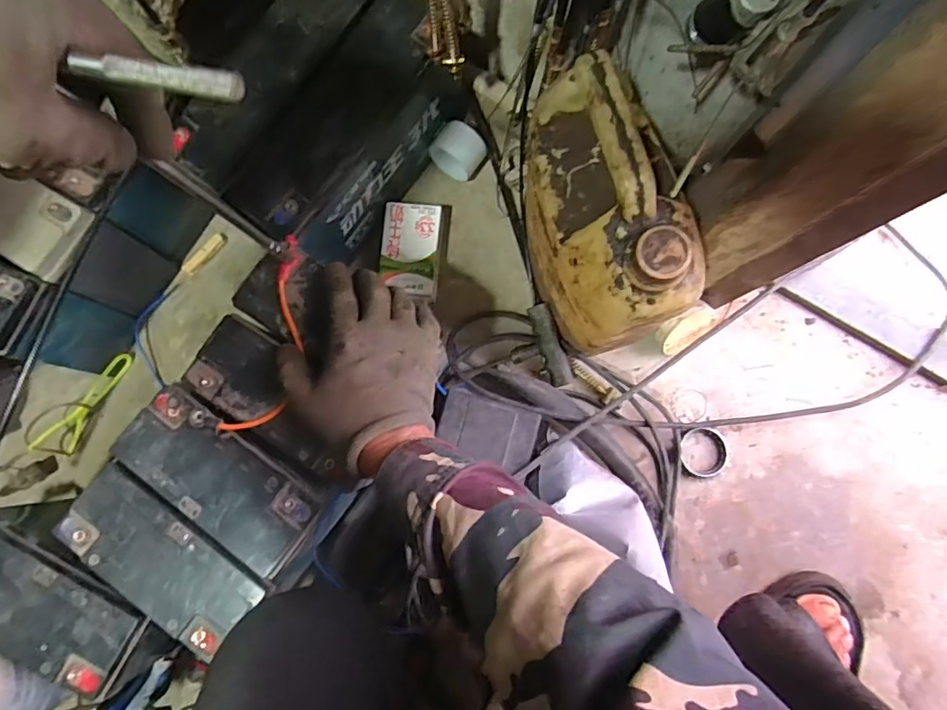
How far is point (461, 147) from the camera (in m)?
0.628
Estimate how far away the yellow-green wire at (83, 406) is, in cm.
61.3
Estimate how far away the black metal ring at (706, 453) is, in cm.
62.6
